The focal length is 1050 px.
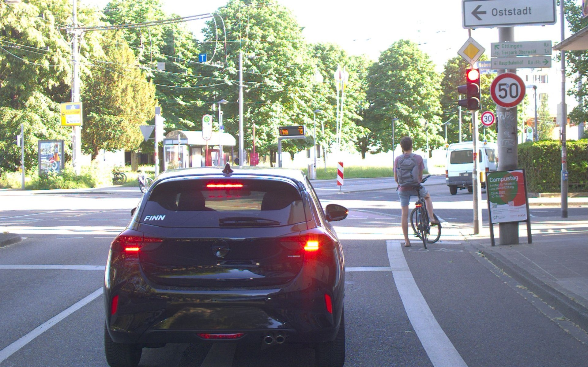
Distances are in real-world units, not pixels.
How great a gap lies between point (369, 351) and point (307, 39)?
69174 millimetres

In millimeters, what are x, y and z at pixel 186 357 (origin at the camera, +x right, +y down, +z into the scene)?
(-741, 1238, 7363)

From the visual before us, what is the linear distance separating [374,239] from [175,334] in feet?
42.4

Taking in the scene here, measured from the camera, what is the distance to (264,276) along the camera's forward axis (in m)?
6.92

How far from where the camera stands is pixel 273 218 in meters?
7.08

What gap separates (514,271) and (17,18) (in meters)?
47.3

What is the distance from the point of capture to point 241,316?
6.94 m

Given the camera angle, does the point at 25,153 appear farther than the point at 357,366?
Yes

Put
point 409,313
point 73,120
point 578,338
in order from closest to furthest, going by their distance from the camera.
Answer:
point 578,338
point 409,313
point 73,120

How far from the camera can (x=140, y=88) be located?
62.7 metres

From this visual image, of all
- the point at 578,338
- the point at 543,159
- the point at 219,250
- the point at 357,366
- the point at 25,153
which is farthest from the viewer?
the point at 25,153

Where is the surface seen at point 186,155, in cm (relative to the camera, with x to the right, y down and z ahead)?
(-596, -136, 5936)

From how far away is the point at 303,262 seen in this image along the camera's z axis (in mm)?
7058

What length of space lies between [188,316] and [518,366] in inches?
102

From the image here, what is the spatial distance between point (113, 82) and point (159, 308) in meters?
59.7

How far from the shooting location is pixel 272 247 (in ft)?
22.8

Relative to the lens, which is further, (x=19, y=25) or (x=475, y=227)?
(x=19, y=25)

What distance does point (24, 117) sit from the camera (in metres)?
59.2

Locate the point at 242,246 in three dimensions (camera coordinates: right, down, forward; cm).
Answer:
(-33, 44, 697)

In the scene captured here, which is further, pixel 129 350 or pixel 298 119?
pixel 298 119

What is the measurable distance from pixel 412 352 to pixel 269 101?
7013 cm

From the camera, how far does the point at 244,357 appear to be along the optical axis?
7.24 meters

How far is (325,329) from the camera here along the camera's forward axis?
690 cm
